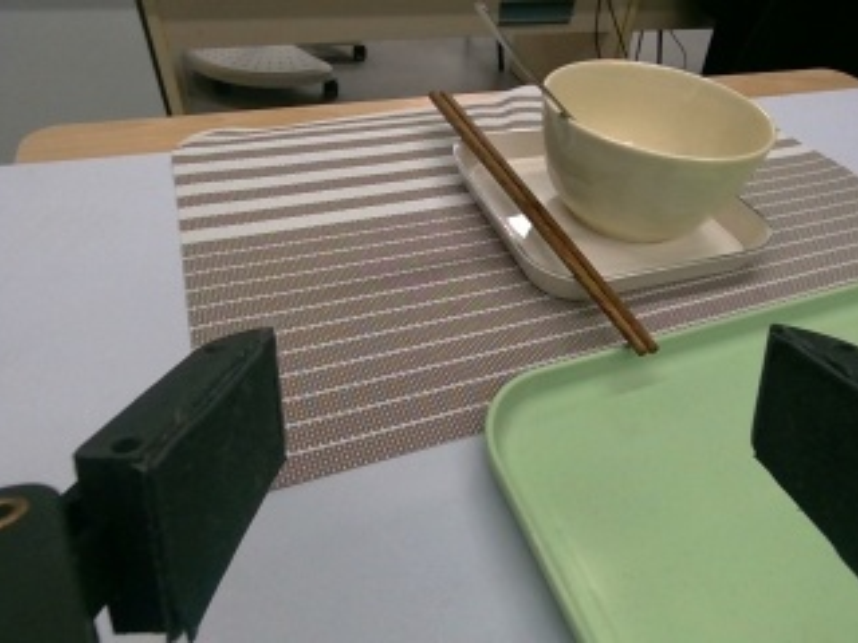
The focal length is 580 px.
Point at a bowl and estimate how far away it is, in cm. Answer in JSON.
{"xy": [642, 180], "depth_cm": 26.9}
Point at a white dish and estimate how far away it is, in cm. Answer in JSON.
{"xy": [711, 250], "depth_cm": 32.0}
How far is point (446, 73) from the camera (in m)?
1.921
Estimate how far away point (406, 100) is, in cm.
47.7
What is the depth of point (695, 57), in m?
1.865
